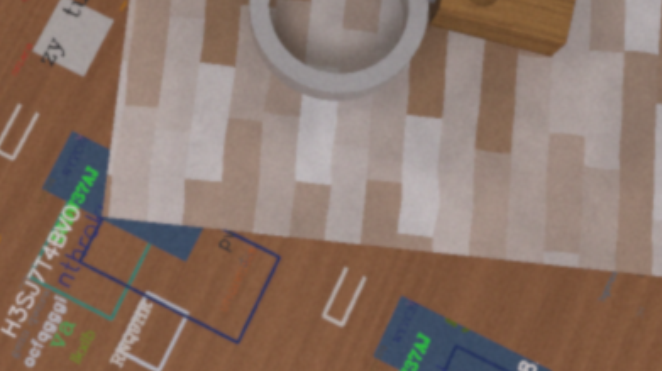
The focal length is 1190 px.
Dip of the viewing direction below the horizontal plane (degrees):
82 deg
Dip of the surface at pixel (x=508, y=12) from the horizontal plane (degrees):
0 deg
